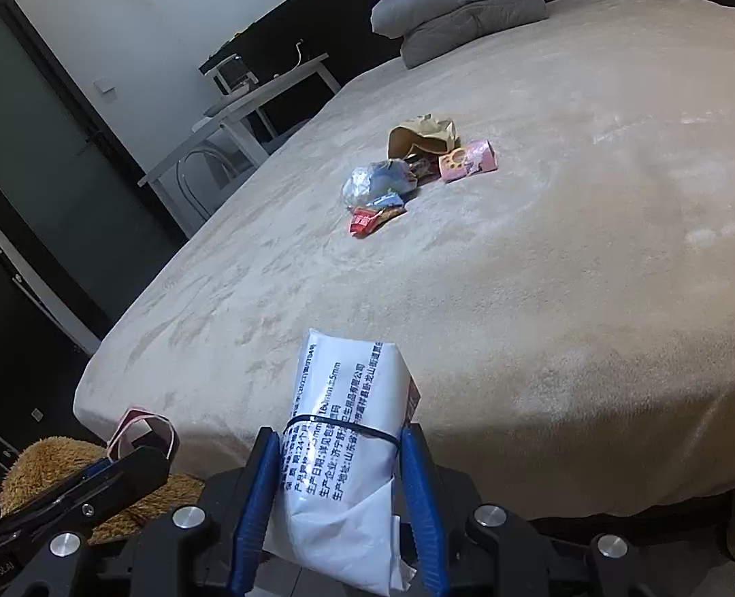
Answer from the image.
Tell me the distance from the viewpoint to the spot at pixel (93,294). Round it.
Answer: About 137 cm from the camera.
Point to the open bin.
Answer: No open bin in view, so I can't say.
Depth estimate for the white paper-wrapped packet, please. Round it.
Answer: Depth: 11 cm.
